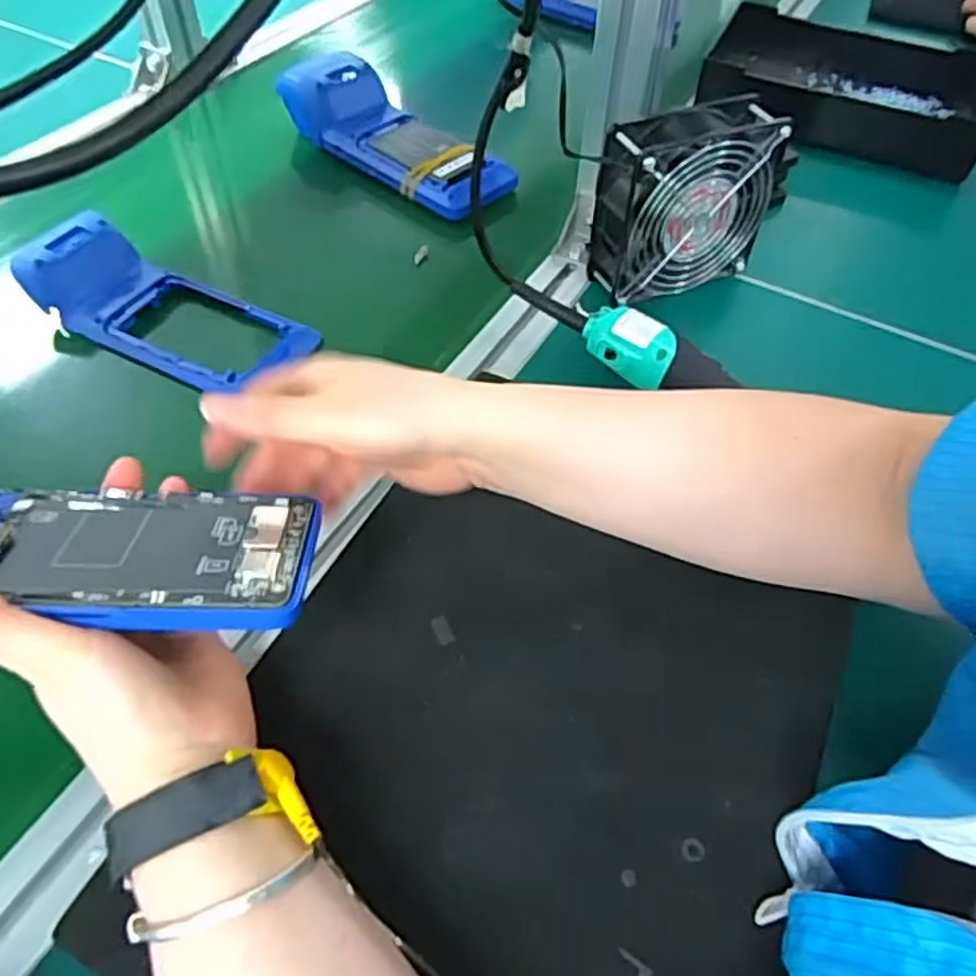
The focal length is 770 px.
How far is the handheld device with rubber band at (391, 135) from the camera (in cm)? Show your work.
Edges: (294, 65), (489, 206)
Physical size ~ 20.3 cm
Apparent size = sqrt((489 - 294)**2 + (206 - 65)**2) = 241 px
Depth = focal length * physical size / apparent size = 770 * 20.3 / 241 = 64.9 cm
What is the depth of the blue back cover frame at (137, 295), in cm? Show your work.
Edges: (28, 244), (267, 370)
Physical size ~ 18.3 cm
Apparent size = sqrt((267 - 28)**2 + (370 - 244)**2) = 270 px
Depth = focal length * physical size / apparent size = 770 * 18.3 / 270 = 52.2 cm
